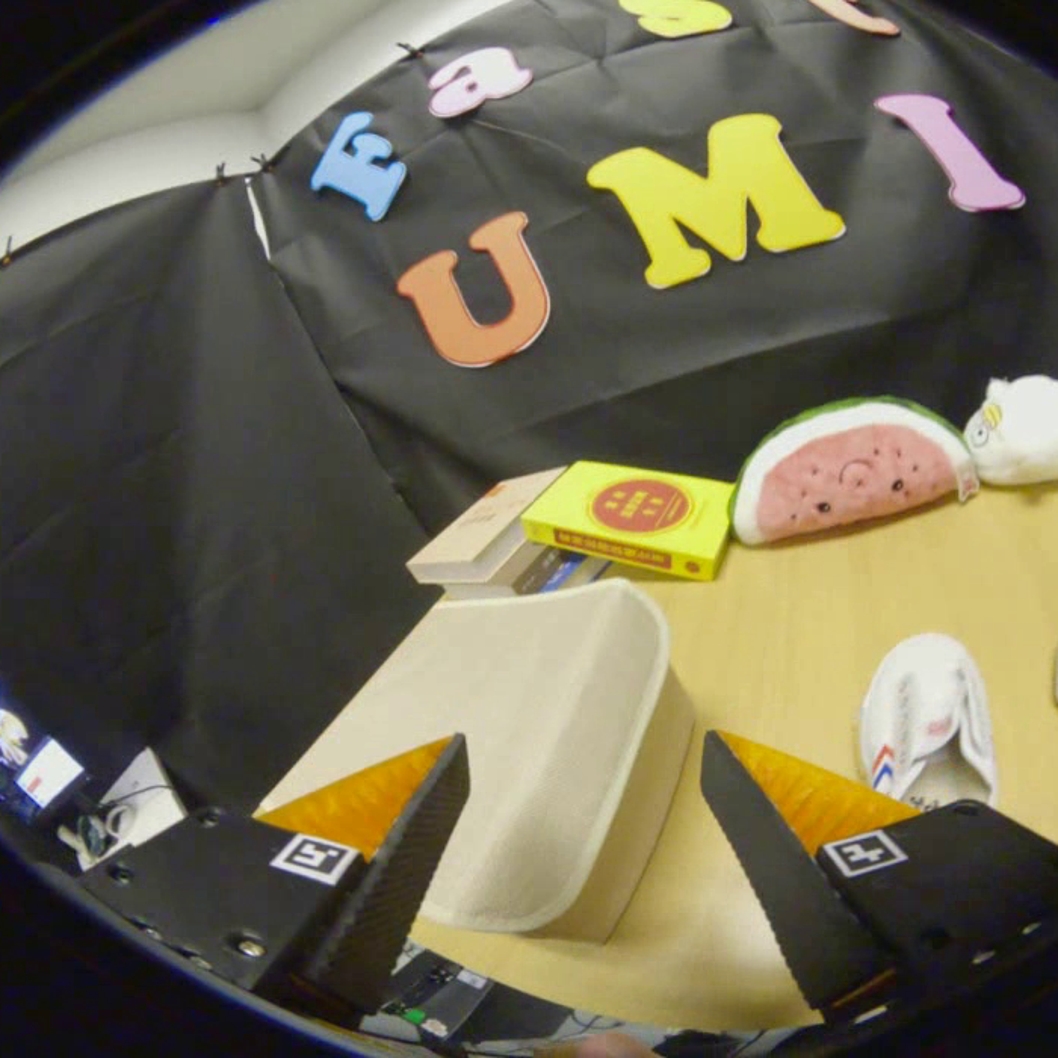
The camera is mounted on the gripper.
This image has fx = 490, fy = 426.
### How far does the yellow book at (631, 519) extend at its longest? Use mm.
267 mm.

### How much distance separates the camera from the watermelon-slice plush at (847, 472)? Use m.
0.491 m.

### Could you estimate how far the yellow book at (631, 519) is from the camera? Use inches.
24.4 in.

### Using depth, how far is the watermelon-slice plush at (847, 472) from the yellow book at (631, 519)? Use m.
0.275 m.

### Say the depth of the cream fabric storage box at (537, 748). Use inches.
8.9 in.

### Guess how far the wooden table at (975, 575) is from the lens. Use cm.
37.1 cm.

